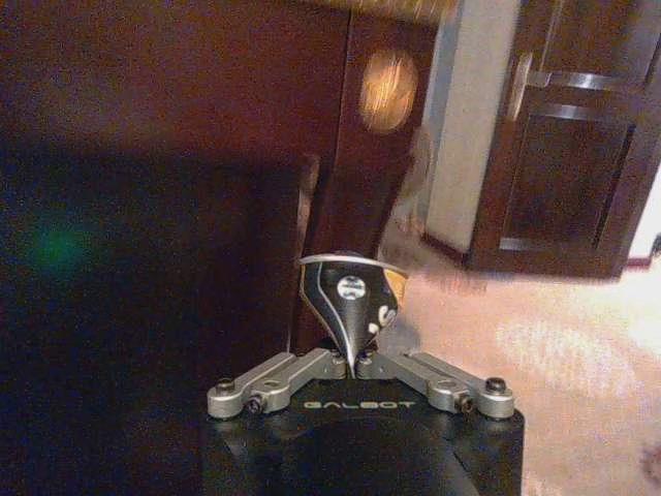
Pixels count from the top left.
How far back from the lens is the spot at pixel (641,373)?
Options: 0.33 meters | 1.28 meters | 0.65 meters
1.28 meters

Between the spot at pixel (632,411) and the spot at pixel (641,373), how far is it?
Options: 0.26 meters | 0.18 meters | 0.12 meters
0.26 meters

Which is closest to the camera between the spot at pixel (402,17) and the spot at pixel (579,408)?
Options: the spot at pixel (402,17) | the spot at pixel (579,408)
the spot at pixel (402,17)

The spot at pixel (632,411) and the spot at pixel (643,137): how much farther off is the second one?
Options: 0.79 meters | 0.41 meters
0.79 meters

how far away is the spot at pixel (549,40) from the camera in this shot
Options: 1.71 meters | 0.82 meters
1.71 meters

